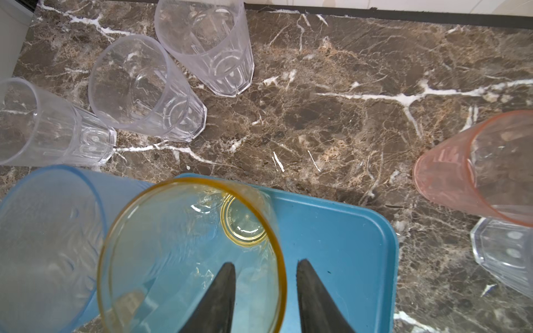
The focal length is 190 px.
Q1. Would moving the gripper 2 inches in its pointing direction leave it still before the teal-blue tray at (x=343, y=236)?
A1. Yes

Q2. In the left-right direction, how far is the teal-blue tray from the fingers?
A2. Right: 3.3 inches

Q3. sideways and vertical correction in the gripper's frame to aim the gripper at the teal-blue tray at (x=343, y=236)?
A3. Right: 3.3 inches / down: 2.7 inches

